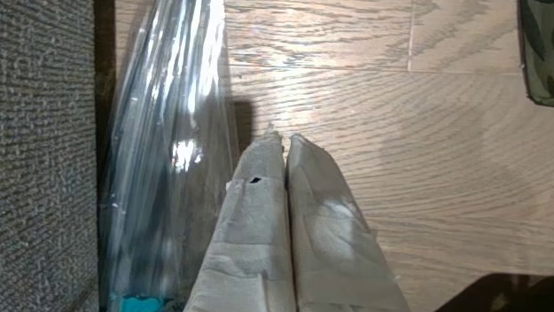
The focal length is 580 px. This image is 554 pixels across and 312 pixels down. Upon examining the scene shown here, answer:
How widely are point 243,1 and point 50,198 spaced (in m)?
0.283

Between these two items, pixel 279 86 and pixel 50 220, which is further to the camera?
pixel 279 86

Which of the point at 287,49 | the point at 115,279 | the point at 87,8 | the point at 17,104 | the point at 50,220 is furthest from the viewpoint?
the point at 287,49

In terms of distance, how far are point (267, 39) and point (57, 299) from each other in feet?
0.994

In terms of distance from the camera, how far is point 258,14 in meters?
0.529

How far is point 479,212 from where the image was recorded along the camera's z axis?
1.840 feet

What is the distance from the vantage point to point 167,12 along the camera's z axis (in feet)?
1.643

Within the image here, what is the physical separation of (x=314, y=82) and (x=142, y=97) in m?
0.157

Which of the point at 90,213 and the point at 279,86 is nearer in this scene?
the point at 90,213

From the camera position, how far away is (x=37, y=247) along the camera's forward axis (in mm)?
296

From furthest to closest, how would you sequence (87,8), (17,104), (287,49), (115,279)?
(287,49) > (115,279) > (87,8) > (17,104)

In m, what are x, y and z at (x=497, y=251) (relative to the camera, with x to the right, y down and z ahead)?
(0.208, 0.092, 0.567)

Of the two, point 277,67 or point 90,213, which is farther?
point 277,67

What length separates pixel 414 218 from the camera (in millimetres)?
559

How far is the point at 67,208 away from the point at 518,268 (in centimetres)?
42.9

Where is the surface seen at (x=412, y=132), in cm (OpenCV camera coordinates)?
(12.2, -2.1, 54.8)

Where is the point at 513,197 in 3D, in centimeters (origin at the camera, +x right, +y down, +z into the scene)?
(21.9, 3.9, 56.0)

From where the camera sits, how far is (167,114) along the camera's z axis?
1.633 ft

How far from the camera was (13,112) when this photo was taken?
264 mm

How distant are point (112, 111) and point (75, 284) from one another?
191 mm

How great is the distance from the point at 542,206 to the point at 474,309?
0.383 ft

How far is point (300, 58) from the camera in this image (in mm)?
535

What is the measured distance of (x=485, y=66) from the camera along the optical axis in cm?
54.3
